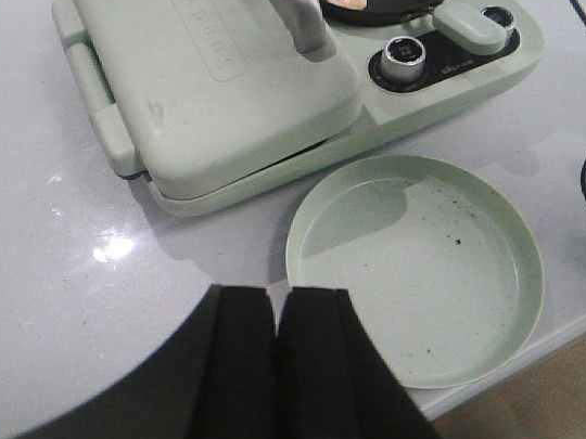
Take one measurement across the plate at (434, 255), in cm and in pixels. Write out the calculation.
Real size ~ 18.3 cm
Edge pixels: (326, 178), (519, 348)
Apparent size = sqrt((519 - 326)**2 + (348 - 178)**2) = 257 px
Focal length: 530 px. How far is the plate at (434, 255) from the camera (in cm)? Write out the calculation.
Depth = focal length * real size / apparent size = 530 * 18.3 / 257 = 37.7 cm
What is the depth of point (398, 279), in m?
0.399
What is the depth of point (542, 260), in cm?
38.6
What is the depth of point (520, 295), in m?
0.387
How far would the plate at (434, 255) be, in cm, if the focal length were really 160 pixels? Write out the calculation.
Depth = focal length * real size / apparent size = 160 * 18.3 / 257 = 11.4 cm
